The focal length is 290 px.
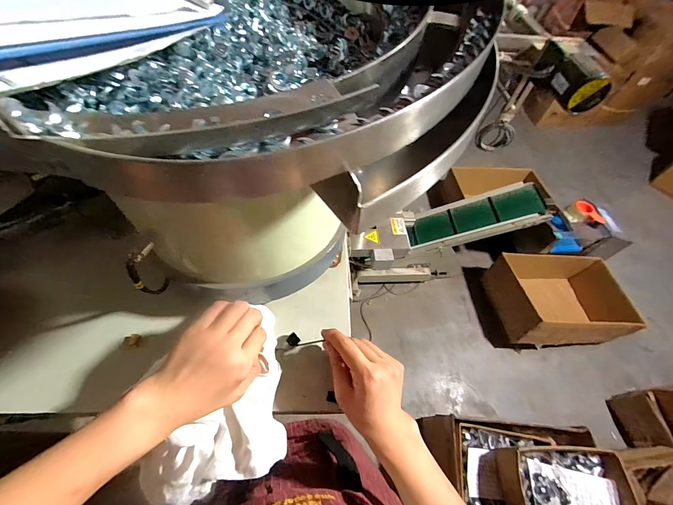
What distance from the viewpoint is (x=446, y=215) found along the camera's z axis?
53.12 inches

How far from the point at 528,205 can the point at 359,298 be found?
82.4cm

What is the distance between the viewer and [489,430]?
961 mm

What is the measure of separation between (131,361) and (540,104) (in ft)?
8.80

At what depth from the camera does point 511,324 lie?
1324mm

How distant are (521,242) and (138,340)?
1.52 m

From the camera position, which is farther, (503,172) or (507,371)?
(503,172)

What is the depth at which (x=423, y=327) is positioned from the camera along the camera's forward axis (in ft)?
4.63

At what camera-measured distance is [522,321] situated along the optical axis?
1260mm

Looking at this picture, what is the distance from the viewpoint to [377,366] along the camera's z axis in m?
0.32

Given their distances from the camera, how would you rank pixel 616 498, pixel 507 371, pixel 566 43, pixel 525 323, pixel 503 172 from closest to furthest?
pixel 566 43 < pixel 616 498 < pixel 525 323 < pixel 507 371 < pixel 503 172

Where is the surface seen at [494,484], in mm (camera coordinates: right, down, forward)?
(478, 700, 885)

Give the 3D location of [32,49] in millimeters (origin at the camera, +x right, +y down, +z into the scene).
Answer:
(-148, -99, 143)

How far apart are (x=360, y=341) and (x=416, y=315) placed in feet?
3.81

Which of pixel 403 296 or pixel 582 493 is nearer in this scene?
pixel 582 493

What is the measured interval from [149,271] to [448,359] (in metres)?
1.28

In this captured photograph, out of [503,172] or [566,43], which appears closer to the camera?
[566,43]

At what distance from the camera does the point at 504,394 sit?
1.36 metres

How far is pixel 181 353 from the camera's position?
289 mm

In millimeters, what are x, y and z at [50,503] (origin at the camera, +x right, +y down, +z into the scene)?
(-219, 193, 225)

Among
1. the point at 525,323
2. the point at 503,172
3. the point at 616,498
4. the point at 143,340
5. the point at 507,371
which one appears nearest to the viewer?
the point at 143,340

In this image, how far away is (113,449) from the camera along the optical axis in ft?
0.82

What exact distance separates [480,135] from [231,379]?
2.548ft
